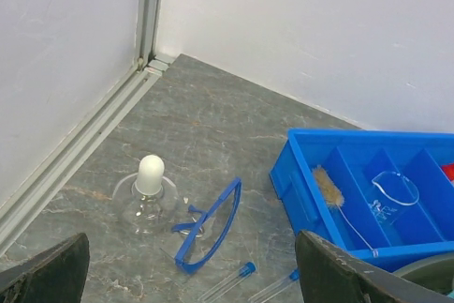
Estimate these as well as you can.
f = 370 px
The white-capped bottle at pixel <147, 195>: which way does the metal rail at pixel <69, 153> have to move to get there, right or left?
right

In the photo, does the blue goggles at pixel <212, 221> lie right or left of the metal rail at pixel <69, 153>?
right

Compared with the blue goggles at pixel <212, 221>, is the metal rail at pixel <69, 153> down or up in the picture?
up

